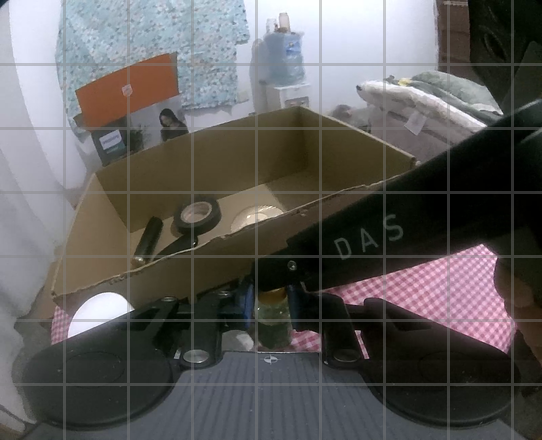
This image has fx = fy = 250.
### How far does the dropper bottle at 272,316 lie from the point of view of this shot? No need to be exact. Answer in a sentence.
The dropper bottle at 272,316 sits 0.14 m from the camera.

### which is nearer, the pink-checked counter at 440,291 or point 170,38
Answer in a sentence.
Depth-wise, of the pink-checked counter at 440,291 and point 170,38, the nearer is the pink-checked counter at 440,291.

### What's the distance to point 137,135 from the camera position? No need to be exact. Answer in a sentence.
From the lens, point 137,135 is about 0.95 m away.

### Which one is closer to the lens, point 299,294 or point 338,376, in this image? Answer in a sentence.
In the depth comparison of point 299,294 and point 338,376, the closer one is point 338,376.

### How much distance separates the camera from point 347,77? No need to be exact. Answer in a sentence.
Point 347,77 lies at roughly 1.83 m from the camera.

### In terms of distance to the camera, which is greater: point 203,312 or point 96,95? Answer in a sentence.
Of point 203,312 and point 96,95, the camera is farther from point 96,95.

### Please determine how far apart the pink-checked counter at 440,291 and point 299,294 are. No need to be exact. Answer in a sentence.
The actual distance between the pink-checked counter at 440,291 and point 299,294 is close to 0.19 m.

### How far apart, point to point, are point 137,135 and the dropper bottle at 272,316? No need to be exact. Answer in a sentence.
The segment joining point 137,135 and the dropper bottle at 272,316 has a length of 1.09 m.

